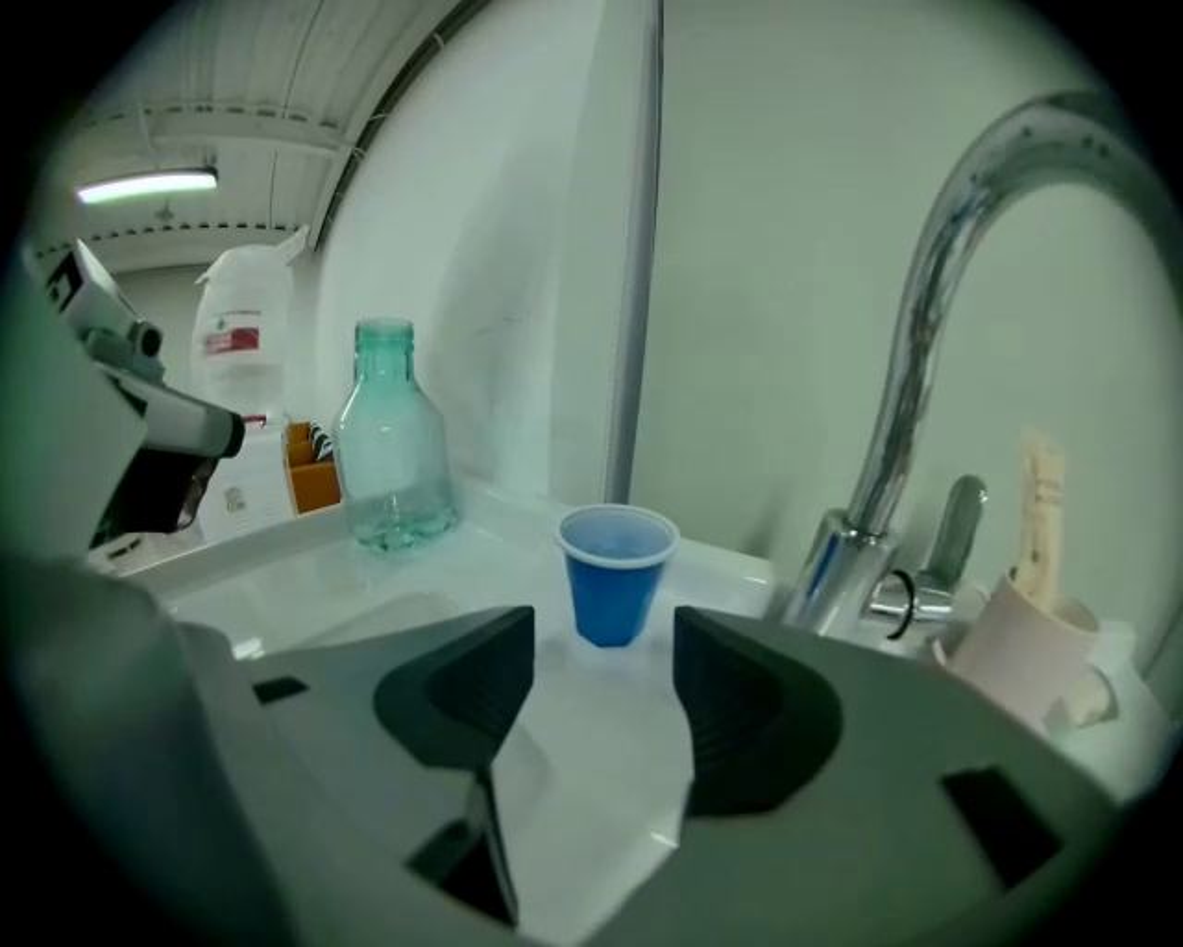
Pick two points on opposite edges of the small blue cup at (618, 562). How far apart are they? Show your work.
Real span ≈ 9.7 cm
Endpoints: (618, 505), (618, 646)
Span in the image = 646 − 505 = 141 px
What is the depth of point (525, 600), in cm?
21.4
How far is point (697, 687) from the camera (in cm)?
7.6
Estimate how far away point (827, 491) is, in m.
0.257
